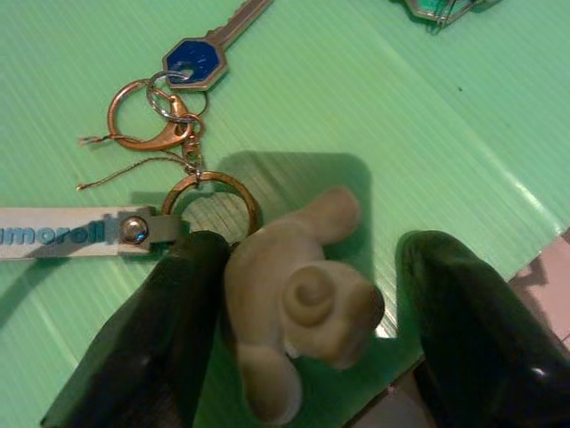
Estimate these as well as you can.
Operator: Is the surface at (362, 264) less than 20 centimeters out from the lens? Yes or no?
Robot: yes
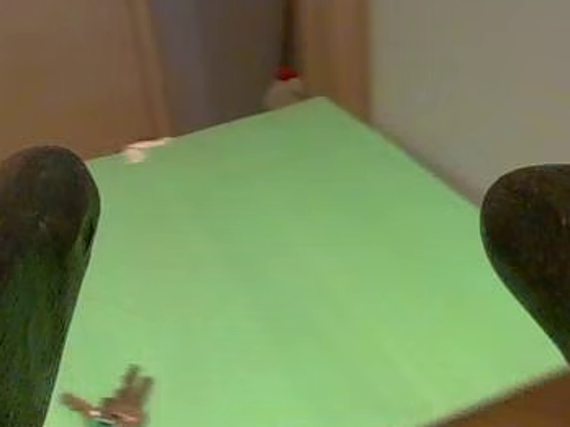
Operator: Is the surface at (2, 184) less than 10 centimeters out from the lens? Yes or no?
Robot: yes
